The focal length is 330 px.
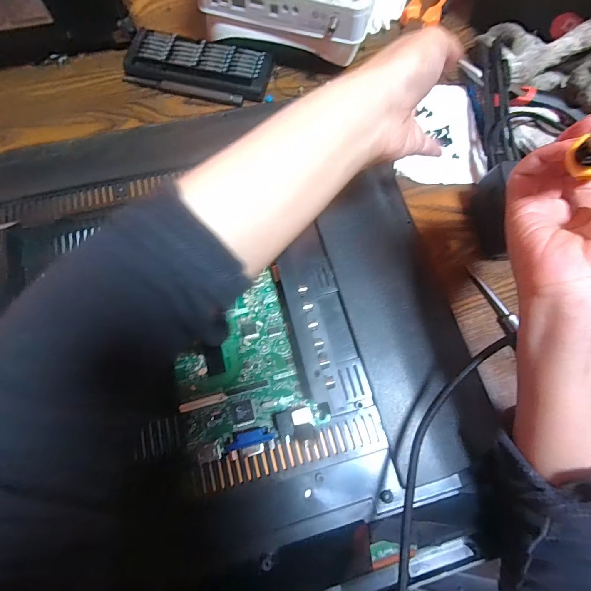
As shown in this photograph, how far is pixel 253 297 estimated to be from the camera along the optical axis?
25.1cm

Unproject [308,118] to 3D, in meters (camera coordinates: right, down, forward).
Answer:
(0.006, -0.090, 0.168)

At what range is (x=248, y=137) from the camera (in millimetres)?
164

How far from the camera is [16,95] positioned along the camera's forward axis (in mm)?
353

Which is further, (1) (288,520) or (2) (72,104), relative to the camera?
(2) (72,104)

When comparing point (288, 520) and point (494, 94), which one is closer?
point (288, 520)

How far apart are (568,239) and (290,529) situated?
0.23 meters

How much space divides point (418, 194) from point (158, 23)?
35.3 centimetres

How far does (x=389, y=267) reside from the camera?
0.891ft

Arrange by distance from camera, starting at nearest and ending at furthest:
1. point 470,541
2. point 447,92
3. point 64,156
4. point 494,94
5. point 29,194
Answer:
point 470,541, point 29,194, point 64,156, point 494,94, point 447,92

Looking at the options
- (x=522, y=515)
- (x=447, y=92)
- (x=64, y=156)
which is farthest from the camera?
(x=447, y=92)

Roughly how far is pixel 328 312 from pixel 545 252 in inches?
5.45

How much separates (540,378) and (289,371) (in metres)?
0.15

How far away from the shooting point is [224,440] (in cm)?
22.0

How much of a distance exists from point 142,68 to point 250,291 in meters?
0.29

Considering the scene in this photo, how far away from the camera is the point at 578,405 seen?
0.549 feet

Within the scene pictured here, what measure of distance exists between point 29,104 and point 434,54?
40.6 centimetres

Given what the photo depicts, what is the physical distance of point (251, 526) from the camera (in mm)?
213

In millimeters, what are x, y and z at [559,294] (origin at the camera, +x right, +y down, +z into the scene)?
(130, -1, 163)

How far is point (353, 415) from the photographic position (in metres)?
0.23

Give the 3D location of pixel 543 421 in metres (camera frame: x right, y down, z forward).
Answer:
(0.136, 0.069, 0.180)

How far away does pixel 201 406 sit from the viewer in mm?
226

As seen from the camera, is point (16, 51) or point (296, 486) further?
point (16, 51)
